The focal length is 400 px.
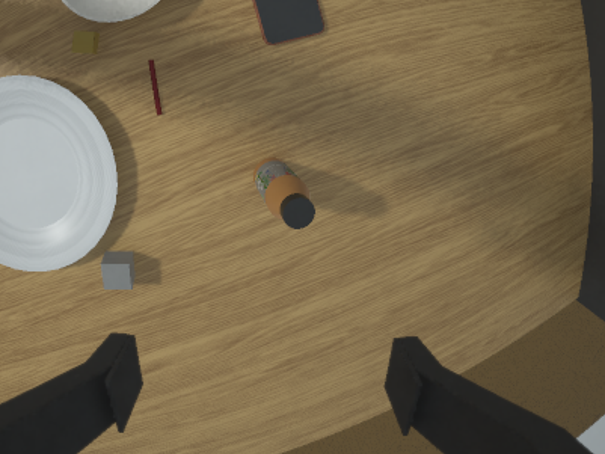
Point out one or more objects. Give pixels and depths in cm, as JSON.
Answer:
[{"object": "cube", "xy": [85, 42], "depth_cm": 32.5}, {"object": "bottle", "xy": [284, 193], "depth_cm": 36.4}, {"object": "plate", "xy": [27, 174], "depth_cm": 37.4}]

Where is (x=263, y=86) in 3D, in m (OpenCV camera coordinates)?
(-0.042, -0.155, 0.419)

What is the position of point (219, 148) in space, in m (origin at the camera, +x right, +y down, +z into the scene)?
(-0.093, -0.088, 0.433)

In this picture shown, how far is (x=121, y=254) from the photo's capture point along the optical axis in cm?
43.9

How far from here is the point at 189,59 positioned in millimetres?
384

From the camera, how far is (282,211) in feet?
1.148

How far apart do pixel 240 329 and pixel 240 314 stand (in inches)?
1.04

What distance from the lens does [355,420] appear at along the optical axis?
2.296ft

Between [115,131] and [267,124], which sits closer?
[115,131]

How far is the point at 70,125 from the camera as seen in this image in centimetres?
36.5

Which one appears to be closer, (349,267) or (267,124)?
(267,124)

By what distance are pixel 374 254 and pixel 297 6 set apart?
33.7 cm

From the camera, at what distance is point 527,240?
0.638 metres

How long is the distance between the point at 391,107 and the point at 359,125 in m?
0.048

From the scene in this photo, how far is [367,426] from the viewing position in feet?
6.199

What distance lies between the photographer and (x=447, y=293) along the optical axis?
624 mm

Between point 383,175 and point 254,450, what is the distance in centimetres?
54.7
